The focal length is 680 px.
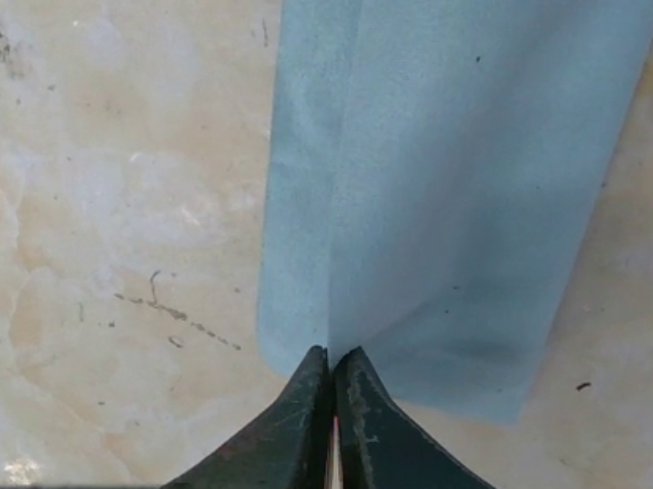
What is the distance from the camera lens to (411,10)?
12.8cm

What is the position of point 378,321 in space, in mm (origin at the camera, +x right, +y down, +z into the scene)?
(12, 17, 151)

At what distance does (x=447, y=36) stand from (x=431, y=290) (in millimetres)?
54

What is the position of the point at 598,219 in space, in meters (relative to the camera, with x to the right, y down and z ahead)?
(0.059, -0.005, 0.146)

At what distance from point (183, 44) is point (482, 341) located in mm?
91

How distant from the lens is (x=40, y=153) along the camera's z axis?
15.2 cm

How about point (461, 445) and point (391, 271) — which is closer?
point (391, 271)

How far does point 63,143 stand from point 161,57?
0.099 ft

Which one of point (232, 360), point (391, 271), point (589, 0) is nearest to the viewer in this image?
point (589, 0)

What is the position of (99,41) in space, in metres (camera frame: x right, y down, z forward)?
(-0.046, -0.041, 0.141)

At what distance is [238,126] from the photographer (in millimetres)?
145

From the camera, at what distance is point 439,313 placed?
0.500 ft

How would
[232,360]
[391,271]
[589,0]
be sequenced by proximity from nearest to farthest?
[589,0] < [391,271] < [232,360]

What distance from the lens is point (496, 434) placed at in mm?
171

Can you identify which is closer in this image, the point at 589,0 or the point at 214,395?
the point at 589,0

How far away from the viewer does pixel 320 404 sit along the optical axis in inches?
4.16

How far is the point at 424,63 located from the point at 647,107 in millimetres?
47

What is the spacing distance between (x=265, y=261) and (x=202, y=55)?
0.047 metres

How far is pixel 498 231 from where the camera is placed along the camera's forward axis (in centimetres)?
14.5

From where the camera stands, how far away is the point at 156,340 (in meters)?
0.169

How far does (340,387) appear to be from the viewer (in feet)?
0.379

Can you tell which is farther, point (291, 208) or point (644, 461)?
point (644, 461)

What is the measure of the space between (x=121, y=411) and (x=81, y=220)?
0.054 m
